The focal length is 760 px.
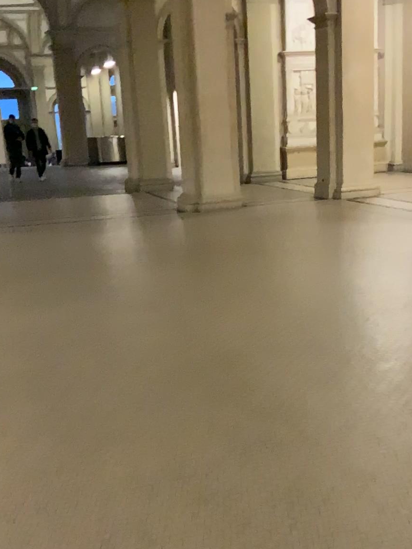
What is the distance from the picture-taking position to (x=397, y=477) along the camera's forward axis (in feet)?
10.2

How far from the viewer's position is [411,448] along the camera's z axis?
3349 mm

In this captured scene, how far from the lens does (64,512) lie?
301 cm

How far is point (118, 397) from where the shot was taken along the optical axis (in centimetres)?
422

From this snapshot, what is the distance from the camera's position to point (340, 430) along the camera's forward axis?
11.8 ft

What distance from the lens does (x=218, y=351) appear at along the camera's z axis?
4904mm

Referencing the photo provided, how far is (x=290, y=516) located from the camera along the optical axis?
286 centimetres

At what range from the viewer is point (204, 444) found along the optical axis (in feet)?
11.7

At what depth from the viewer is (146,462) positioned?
3.41 metres
